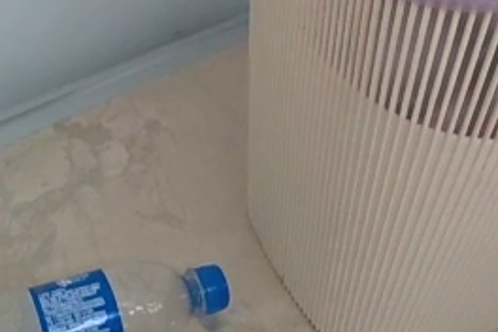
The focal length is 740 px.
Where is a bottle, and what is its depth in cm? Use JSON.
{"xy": [76, 331], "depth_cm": 39.8}
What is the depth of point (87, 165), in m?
0.566
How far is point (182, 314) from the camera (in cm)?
44.1
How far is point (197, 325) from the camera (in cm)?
47.2
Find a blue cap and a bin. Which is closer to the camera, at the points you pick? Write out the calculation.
Blue cap: pixel (204, 280), depth ≈ 45.4 cm
Bin: pixel (464, 72), depth ≈ 32.4 cm
Compare the depths: 32.4 < 45.4
Answer: bin
